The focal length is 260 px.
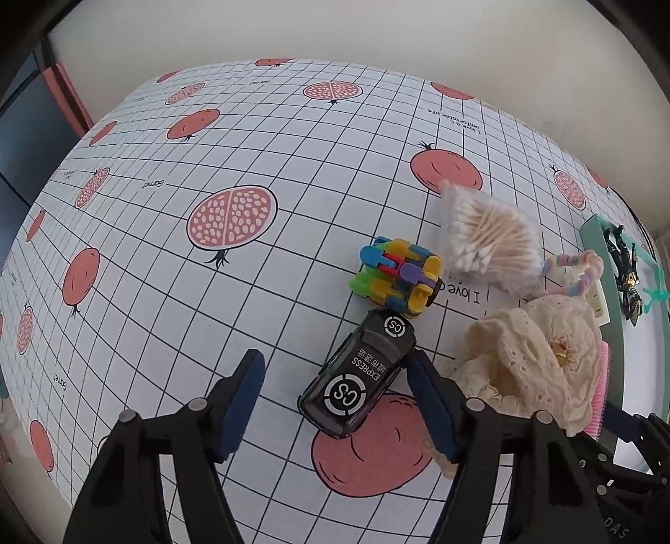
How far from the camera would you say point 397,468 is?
0.379 feet

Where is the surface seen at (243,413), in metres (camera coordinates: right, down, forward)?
(-0.032, 0.045, 0.081)

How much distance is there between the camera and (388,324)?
128mm

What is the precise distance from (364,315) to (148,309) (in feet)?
0.50

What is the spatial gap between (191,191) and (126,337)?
0.13 m

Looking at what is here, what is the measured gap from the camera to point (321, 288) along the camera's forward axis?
15.5cm

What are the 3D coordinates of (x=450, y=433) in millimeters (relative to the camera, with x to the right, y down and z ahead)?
(37, 46, 65)

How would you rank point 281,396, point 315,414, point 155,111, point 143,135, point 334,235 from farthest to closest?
point 155,111
point 143,135
point 334,235
point 281,396
point 315,414

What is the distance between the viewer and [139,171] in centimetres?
20.6

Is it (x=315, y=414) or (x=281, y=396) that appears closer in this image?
(x=315, y=414)

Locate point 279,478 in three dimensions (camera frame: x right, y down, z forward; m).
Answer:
(-0.031, 0.107, 0.113)

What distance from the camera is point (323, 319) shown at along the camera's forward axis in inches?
5.83

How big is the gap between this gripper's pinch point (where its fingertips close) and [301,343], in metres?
0.02

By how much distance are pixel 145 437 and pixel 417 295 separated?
5.18 inches

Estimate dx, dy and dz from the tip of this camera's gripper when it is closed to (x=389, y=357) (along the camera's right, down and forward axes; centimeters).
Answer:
(2.6, -0.2, -1.5)

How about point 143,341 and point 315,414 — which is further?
point 143,341

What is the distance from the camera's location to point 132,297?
0.499 feet

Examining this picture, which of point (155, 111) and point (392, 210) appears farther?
point (155, 111)

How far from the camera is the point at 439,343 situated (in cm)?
14.2

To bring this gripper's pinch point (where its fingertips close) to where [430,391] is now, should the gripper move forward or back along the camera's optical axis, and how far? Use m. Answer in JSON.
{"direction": "back", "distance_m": 0.045}

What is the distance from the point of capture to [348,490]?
0.11 metres

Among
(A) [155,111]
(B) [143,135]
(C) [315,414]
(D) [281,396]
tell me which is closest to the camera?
(C) [315,414]

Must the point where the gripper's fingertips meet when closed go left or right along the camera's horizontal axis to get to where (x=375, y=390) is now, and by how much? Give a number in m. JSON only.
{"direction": "right", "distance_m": 0.019}

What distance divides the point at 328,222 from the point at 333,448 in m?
0.14

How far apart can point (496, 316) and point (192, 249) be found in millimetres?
197

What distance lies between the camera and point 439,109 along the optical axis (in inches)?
9.41

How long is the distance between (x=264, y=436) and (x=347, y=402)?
0.06 metres
